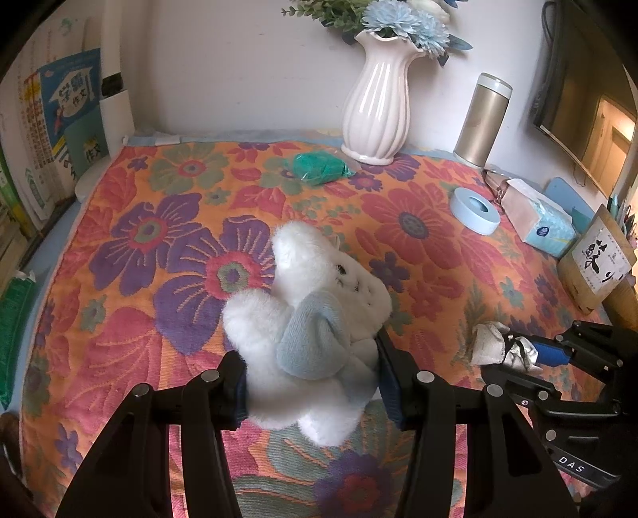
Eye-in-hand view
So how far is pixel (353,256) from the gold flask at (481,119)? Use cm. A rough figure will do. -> My estimate is 41 cm.
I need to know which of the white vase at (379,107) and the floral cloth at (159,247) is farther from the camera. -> That's the white vase.
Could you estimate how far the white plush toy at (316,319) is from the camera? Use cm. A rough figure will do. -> 8 cm, roughly.
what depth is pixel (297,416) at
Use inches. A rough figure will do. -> Its depth is about 3 in.
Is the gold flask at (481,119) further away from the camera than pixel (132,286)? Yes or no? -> Yes.
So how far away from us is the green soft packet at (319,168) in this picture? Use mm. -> Depth: 215 mm.
